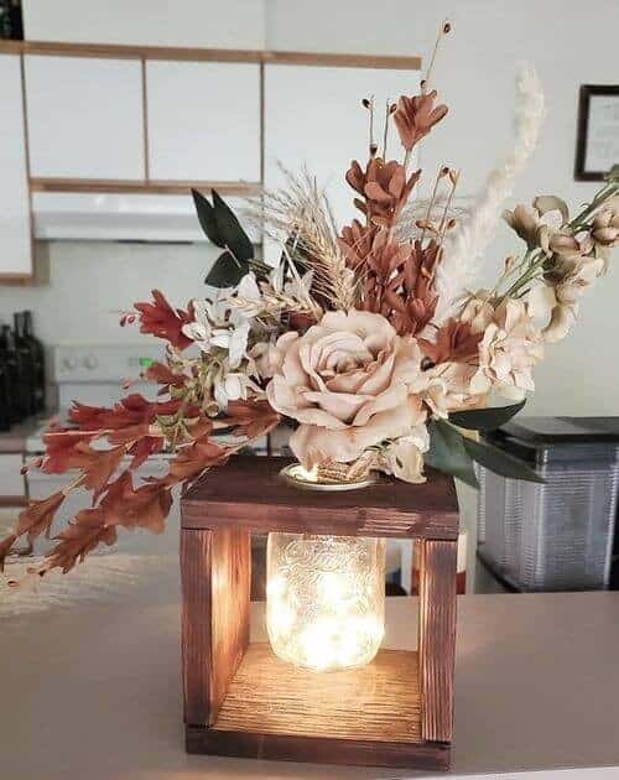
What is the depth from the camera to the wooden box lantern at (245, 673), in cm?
64.4
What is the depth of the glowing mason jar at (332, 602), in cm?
69.9
